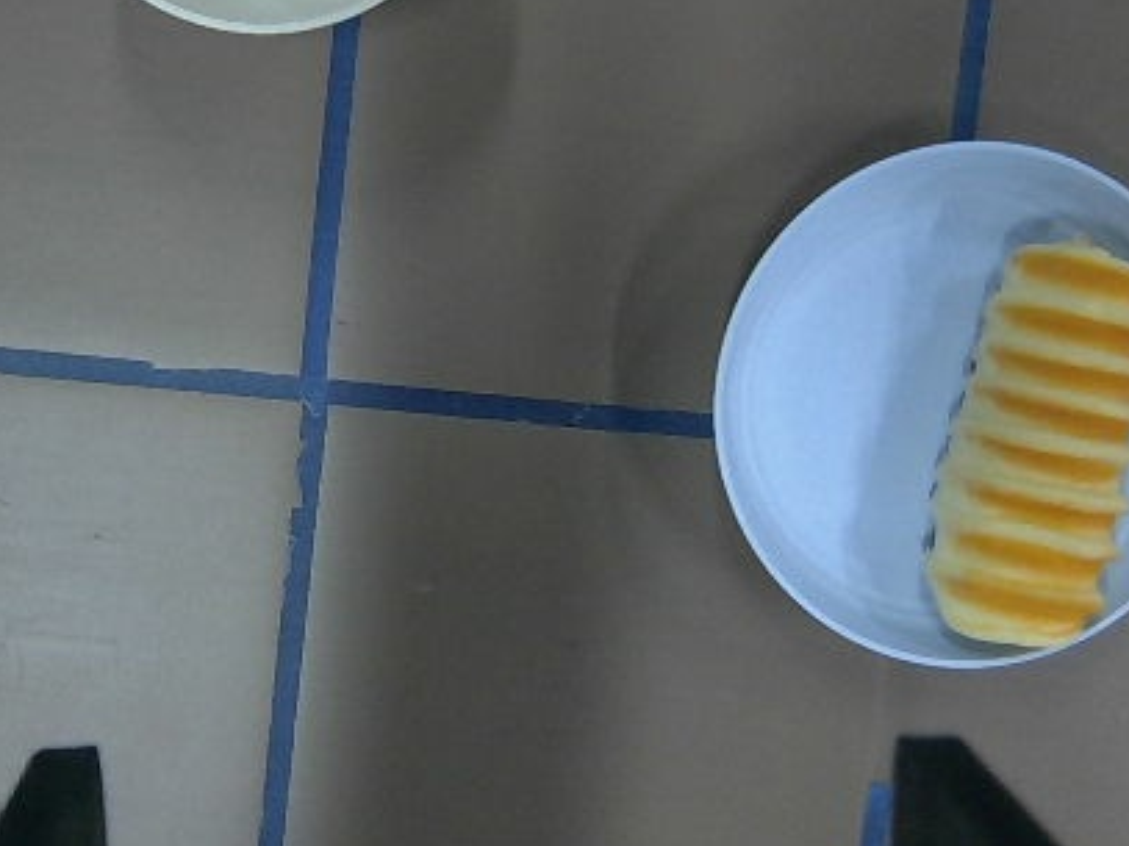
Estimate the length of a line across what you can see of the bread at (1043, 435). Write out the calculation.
True size ≈ 15.2 cm
Edges: (1002, 641), (1083, 238)
Size in the image = √((1083 − 1002)² + (641 − 238)²) = 411 px
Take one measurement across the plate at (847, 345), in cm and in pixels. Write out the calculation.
True size ≈ 19.9 cm
Edges: (972, 142), (972, 667)
Size in the image = 667 − 142 = 525 px
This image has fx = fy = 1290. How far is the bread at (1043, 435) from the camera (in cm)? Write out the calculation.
Distance from the camera = focal length × true size / size in the image = 1290 × 15.2 / 411 = 47.7 cm
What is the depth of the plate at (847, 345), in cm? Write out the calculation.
Distance from the camera = focal length × true size / size in the image = 1290 × 19.9 / 525 = 48.9 cm
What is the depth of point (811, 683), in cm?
51.2
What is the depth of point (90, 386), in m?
0.495
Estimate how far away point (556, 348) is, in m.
0.501
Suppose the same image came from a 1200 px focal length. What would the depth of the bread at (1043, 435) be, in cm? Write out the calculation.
Distance from the camera = focal length × true size / size in the image = 1200 × 15.2 / 411 = 44.4 cm
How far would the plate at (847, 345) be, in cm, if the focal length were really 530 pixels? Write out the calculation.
Distance from the camera = focal length × true size / size in the image = 530 × 19.9 / 525 = 20.1 cm
